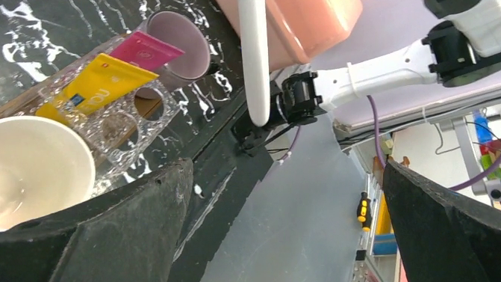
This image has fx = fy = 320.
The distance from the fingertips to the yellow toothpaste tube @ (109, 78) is 18.1 cm.
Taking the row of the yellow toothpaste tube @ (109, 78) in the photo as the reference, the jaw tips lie below it.
